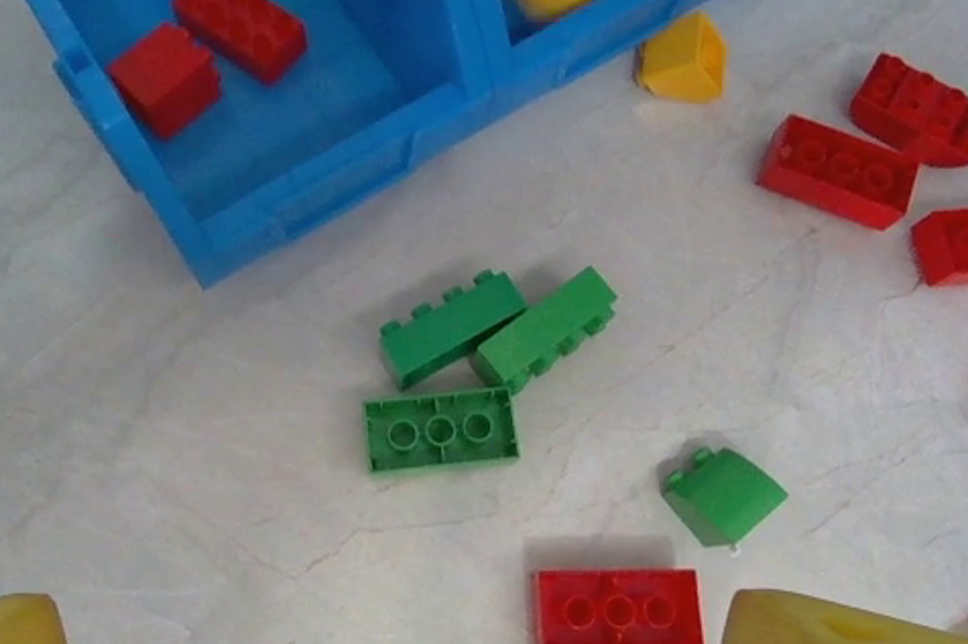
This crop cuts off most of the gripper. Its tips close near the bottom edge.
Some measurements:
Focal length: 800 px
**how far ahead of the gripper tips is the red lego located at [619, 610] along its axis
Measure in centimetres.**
Around 17.0 cm forward.

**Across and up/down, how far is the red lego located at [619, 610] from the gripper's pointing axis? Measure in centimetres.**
You'd move 9.4 cm right and 16.8 cm down.

